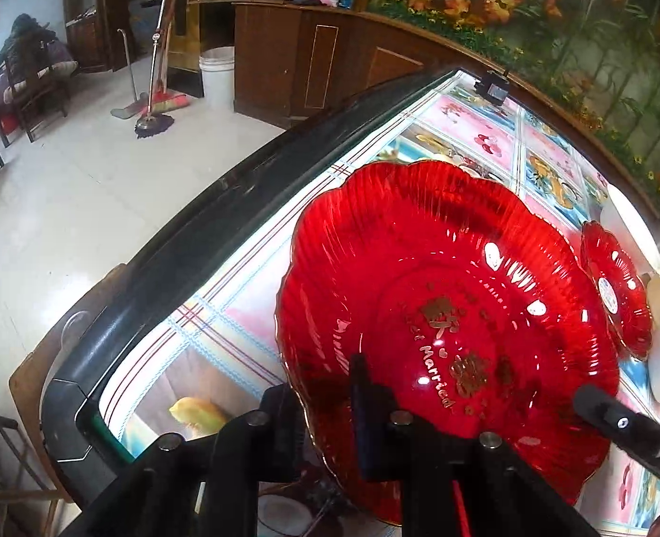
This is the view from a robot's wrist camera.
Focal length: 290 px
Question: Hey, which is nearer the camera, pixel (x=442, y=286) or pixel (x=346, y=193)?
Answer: pixel (x=346, y=193)

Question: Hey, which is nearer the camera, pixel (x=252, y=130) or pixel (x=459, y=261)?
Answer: pixel (x=459, y=261)

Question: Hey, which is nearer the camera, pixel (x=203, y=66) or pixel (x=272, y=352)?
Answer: pixel (x=272, y=352)

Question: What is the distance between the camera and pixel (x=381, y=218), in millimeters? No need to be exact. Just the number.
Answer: 163

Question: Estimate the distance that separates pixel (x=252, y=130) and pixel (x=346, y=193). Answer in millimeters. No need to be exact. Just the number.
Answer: 1582

